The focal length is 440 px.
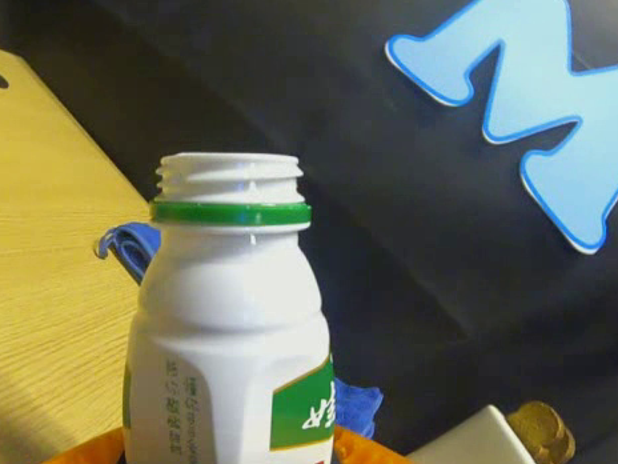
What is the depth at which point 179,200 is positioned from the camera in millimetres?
85

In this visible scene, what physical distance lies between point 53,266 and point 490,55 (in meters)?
0.522

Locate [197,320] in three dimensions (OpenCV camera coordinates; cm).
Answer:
(-2.2, 2.0, 8.0)

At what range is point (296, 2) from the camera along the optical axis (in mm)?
452

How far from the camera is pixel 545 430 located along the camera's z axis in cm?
33.6

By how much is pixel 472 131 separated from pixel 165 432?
46.0cm

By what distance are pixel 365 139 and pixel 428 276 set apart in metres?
0.186

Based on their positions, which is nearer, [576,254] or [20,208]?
[20,208]

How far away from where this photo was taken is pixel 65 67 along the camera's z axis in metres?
0.492

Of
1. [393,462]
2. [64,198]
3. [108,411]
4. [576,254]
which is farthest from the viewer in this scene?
[576,254]

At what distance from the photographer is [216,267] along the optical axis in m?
0.083

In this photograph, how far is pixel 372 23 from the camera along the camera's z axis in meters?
0.445

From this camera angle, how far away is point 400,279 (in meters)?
0.472

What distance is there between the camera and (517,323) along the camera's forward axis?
460 millimetres

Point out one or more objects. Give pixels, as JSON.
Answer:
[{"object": "smooth white plastic water bottle", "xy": [231, 386]}]

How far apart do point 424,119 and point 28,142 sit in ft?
1.484

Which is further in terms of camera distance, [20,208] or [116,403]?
[20,208]

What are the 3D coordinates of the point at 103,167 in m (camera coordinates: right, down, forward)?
(-0.258, -0.097, 0.488)
